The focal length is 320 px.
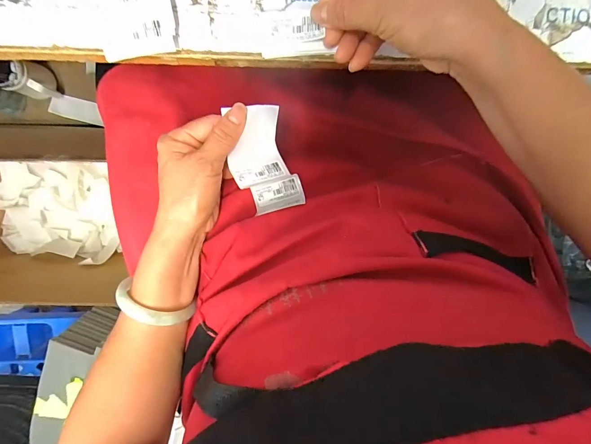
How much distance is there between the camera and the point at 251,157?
11.18 inches

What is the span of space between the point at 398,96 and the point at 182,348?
0.37 meters

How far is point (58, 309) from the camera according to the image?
1.04m

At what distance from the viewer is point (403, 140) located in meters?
0.37

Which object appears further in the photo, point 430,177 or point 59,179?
point 59,179

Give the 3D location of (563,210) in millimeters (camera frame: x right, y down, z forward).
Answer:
(206, -9, 246)

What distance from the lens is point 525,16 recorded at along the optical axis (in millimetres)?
287

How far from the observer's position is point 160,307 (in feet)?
0.91

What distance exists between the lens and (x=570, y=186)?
0.23 metres

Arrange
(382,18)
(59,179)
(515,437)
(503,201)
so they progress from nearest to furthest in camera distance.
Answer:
(515,437) < (382,18) < (503,201) < (59,179)

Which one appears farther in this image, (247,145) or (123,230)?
(123,230)

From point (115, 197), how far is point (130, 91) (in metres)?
0.12

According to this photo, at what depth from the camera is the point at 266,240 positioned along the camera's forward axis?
0.29m

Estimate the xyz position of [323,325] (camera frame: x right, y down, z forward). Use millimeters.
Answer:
(19, 71, 220)

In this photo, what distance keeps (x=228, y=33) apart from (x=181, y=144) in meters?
0.10

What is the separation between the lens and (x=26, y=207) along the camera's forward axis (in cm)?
94.7

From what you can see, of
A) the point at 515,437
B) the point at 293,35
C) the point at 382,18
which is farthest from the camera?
the point at 293,35

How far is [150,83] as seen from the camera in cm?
33.7

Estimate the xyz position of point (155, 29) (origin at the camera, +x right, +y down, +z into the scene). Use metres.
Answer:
(-0.107, -0.147, 0.244)

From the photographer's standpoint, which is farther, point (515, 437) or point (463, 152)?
point (463, 152)

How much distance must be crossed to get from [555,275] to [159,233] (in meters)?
0.37

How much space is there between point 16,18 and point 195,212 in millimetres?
205

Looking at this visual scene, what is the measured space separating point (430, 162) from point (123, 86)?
33.6cm
